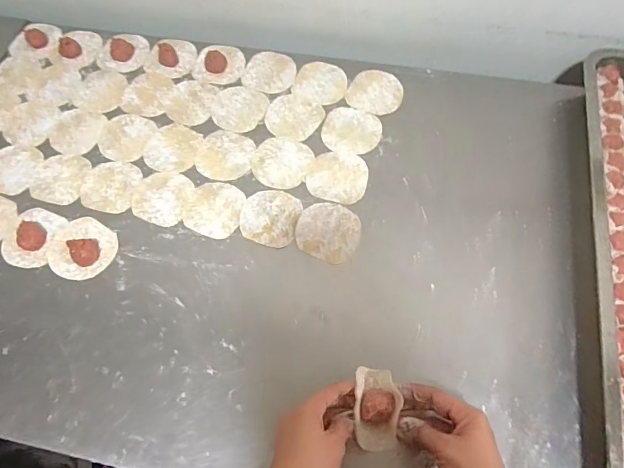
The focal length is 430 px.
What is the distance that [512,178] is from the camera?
1.967ft

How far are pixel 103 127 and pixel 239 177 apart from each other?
0.731 feet

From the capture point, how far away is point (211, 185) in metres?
0.579

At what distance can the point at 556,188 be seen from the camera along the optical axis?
1.952 ft

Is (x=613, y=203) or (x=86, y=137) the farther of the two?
(x=86, y=137)

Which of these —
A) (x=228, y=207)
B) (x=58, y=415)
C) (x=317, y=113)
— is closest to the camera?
(x=58, y=415)

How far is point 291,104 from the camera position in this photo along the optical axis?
2.102 ft

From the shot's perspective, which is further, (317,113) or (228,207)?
(317,113)

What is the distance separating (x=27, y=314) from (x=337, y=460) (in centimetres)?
39.3

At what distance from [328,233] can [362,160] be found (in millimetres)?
119

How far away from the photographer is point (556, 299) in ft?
1.716

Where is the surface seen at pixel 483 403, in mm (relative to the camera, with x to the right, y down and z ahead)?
(179, 179, 469)

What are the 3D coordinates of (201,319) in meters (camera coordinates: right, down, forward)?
(-0.131, 0.102, 0.507)

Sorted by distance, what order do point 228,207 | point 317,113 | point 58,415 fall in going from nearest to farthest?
point 58,415, point 228,207, point 317,113

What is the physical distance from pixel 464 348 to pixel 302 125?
1.188ft

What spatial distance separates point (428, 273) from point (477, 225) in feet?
0.316

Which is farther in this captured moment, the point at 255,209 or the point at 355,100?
the point at 355,100

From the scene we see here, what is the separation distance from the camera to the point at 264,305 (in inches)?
20.26

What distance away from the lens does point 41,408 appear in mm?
457

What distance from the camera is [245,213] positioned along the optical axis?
0.562 metres

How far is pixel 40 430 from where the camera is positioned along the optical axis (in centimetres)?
44.7

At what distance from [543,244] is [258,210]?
0.360 metres

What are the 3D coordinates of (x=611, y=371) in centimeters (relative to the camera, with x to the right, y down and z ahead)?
(29.1, 13.3, 44.2)
